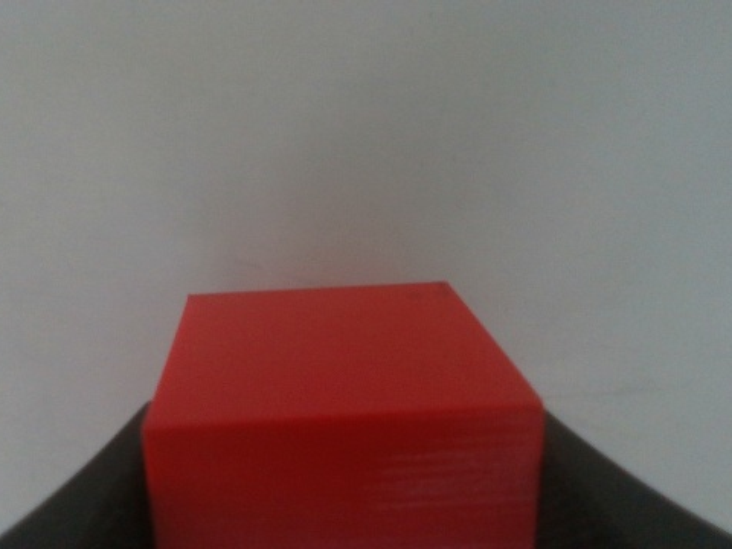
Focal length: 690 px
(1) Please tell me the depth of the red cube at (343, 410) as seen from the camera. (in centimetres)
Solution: 9.1 centimeters
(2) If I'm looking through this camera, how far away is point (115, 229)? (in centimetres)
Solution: 14.3 centimeters
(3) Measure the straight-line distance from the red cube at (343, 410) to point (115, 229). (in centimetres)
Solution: 7.7 centimeters
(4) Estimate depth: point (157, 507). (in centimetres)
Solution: 8.9 centimeters
